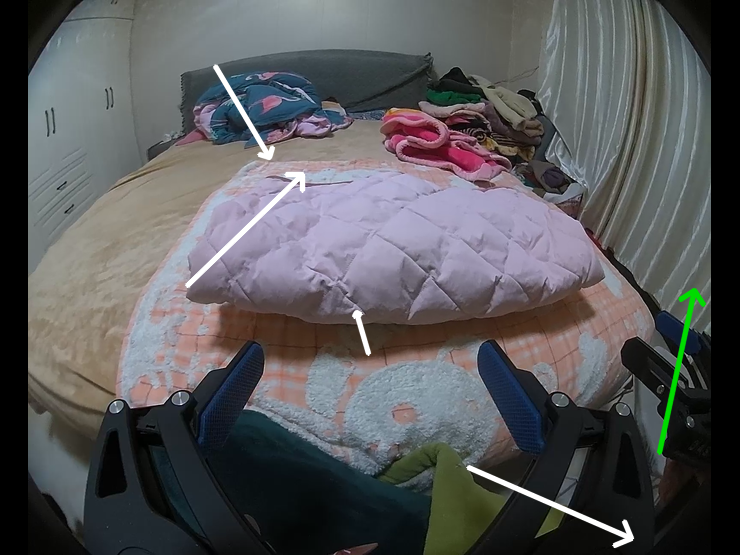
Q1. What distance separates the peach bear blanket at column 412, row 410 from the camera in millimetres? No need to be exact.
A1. about 250 millimeters

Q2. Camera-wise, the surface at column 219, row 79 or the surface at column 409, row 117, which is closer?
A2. the surface at column 409, row 117

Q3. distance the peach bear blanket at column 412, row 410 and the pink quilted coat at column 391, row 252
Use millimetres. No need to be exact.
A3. about 170 millimeters

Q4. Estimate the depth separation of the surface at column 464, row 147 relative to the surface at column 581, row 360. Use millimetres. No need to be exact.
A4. about 600 millimeters

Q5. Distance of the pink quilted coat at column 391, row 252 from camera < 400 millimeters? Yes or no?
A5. yes

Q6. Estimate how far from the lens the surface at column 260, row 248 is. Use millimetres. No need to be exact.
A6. about 253 millimeters

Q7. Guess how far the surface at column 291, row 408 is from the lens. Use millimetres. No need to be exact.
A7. about 239 millimeters

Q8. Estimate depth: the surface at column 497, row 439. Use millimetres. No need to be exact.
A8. about 244 millimeters

